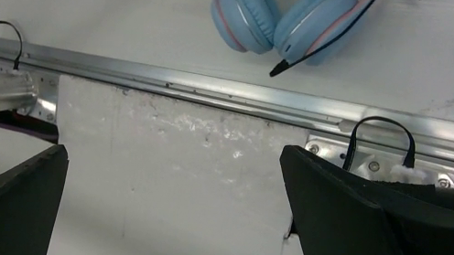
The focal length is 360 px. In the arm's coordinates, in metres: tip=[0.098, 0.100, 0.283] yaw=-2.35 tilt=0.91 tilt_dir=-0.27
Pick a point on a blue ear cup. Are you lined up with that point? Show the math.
Blue ear cup: at (249, 7)
Where the gripper would land if lowered vertically: (316, 96)
Error right in the image ≈ -0.043 m
Error up in the image ≈ 0.088 m
Image right, in the arm's axes = (cos(yaw), sin(yaw)) = (cos(-2.35), sin(-2.35)) = (-0.703, -0.711)
Image up, in the arm's axes = (-sin(yaw), cos(yaw)) = (0.711, -0.703)
Move = error right · image right + error up · image up = -0.043 · (-0.703, -0.711) + 0.088 · (0.711, -0.703) = (0.093, -0.031) m
Goal = tip + move = (0.098, 0.100) + (0.093, -0.031) = (0.191, 0.069) m
Distance to move = √(0.093² + (-0.031)²) = 0.098 m
Lined up (within 0.02 m)? 0.098 ≥ 0.02, so no
